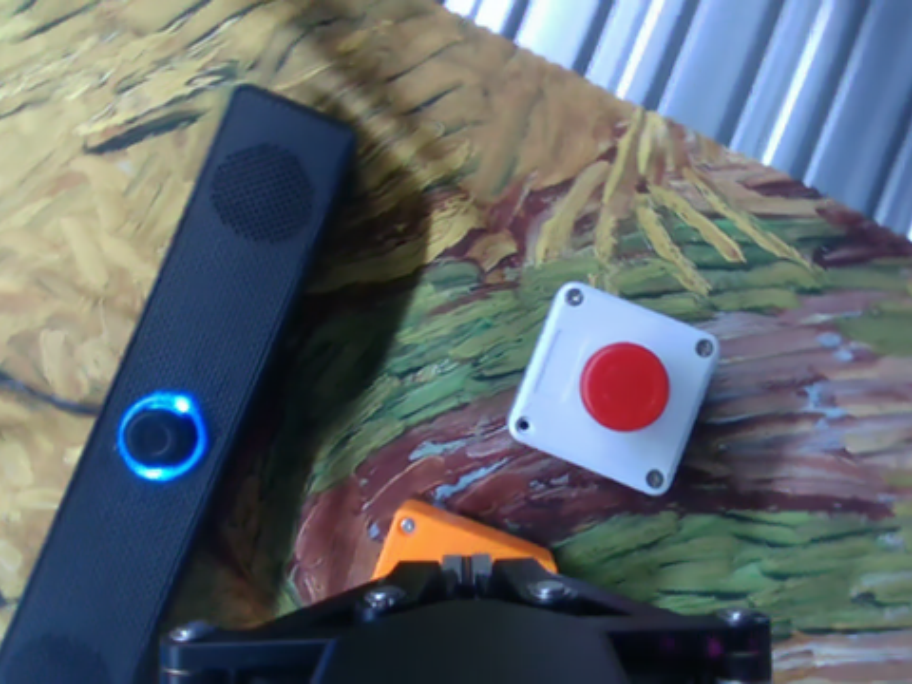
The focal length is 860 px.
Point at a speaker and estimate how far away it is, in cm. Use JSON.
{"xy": [225, 291], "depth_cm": 37.2}
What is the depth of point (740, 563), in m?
0.413
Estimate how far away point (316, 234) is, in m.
0.377
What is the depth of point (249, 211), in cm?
37.5
